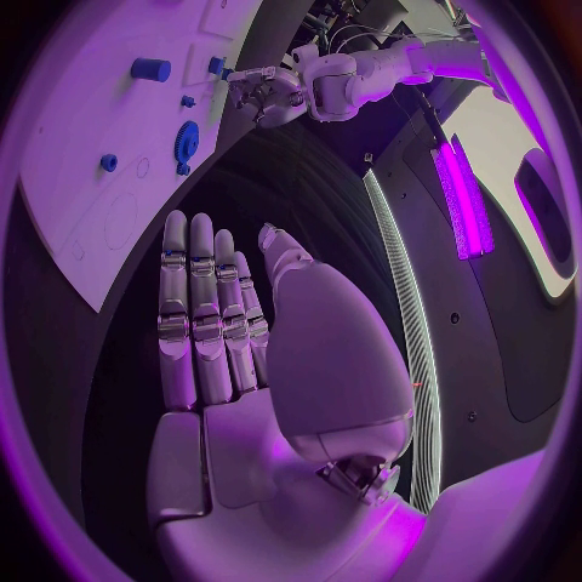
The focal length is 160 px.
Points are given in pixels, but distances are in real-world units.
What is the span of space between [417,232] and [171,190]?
2.260 m

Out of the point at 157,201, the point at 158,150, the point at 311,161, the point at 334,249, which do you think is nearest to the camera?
the point at 158,150

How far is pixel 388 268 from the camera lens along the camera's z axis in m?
1.831

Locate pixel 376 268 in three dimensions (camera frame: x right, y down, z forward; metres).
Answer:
(0.936, -0.183, 1.545)

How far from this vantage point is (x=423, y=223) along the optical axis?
1.466 metres

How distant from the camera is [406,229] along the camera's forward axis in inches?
67.55

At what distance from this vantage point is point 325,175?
159.2 cm

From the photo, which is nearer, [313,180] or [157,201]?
[157,201]

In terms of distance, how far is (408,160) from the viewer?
5.750 ft

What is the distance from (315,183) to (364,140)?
2069 mm

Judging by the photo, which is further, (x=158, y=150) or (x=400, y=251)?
(x=400, y=251)

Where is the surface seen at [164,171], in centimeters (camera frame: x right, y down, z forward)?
(-19.5, -15.2, 18.9)

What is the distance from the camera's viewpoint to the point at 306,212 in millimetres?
1057

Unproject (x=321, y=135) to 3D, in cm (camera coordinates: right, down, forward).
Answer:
(61.0, -216.4, 230.5)

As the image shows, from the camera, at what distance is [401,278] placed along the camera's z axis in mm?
1689

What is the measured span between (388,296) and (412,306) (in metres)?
0.322

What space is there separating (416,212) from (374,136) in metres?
1.597

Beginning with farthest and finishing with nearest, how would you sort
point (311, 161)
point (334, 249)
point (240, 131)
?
point (311, 161), point (334, 249), point (240, 131)

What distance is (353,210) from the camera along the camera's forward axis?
5.662 feet

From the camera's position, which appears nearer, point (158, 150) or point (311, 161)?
point (158, 150)

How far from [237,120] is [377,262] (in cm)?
171.1

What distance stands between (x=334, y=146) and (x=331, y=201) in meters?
1.812

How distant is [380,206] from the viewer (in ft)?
7.476
